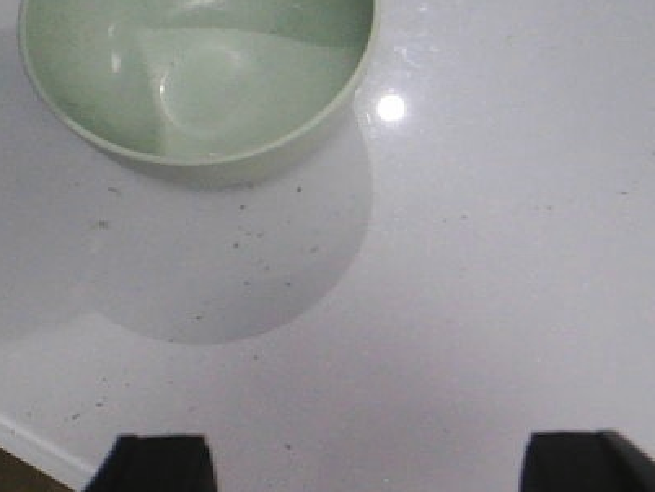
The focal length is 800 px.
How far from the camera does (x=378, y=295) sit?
1.039ft

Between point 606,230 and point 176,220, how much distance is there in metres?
0.176

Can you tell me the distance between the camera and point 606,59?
35.8 cm

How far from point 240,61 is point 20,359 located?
155mm

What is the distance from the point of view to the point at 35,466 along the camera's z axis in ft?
0.972

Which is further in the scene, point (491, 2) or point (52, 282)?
point (491, 2)

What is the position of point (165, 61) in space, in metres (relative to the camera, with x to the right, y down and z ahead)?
(-0.070, -0.080, 0.354)

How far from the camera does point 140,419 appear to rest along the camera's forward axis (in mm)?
300

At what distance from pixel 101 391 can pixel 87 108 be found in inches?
4.29

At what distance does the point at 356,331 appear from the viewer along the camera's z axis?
311 millimetres

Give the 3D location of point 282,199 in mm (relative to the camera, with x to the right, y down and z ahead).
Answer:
(-19, -19, 335)

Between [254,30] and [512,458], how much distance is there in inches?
8.42

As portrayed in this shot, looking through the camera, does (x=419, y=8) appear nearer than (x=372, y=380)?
No

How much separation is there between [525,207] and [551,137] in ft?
0.118

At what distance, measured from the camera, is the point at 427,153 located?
0.342 meters

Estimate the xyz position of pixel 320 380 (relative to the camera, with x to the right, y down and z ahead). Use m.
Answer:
(-0.003, 0.051, 0.304)

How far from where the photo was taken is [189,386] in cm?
30.4

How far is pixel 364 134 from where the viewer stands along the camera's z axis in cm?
34.6

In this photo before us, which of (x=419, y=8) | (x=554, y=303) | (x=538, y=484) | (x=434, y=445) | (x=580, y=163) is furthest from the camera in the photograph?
(x=419, y=8)

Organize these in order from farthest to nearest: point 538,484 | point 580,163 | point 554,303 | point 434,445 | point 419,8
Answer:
point 419,8 → point 580,163 → point 554,303 → point 434,445 → point 538,484

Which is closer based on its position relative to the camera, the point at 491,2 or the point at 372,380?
the point at 372,380

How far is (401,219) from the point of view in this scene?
1.082 ft
